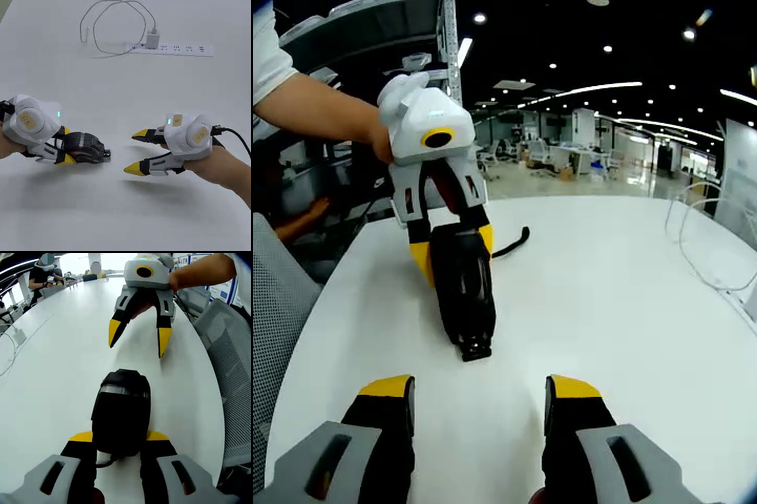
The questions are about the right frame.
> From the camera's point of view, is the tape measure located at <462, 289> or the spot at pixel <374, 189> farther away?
I think the spot at pixel <374, 189>.
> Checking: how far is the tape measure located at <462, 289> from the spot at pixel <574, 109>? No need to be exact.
Around 610 cm, point to point.
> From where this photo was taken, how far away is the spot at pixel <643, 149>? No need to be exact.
The camera is 433 cm from the spot at pixel <643, 149>.
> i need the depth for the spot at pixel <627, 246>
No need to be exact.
33 cm, roughly.
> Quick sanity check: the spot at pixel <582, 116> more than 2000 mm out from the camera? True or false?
True.
